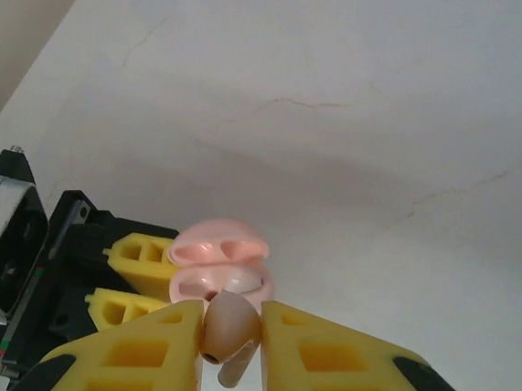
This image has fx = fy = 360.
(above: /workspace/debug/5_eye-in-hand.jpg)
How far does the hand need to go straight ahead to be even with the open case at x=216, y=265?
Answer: Close to 64 mm.
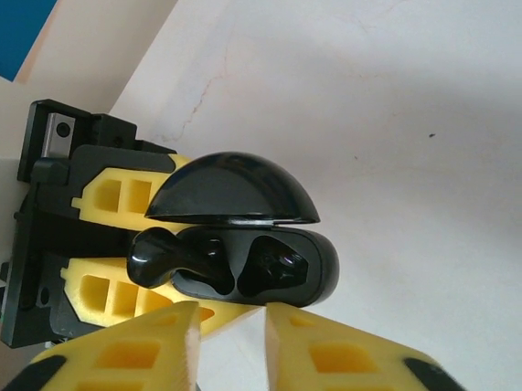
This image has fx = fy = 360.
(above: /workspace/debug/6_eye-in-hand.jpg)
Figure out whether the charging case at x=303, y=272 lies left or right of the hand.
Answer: Right for the charging case at x=303, y=272.
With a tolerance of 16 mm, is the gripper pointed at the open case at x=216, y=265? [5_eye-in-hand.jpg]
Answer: no
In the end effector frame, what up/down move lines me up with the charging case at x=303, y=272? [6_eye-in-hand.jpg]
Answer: I'd say 16 mm up.
